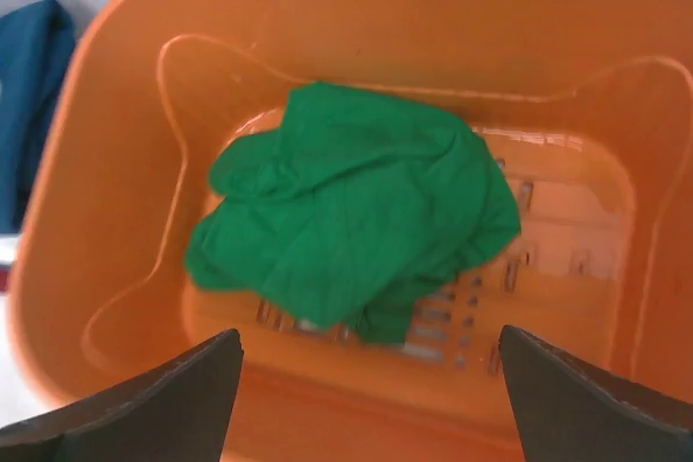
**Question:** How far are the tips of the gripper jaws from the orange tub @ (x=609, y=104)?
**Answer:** approx. 25.9 cm

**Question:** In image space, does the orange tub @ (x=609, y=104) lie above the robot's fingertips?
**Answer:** yes

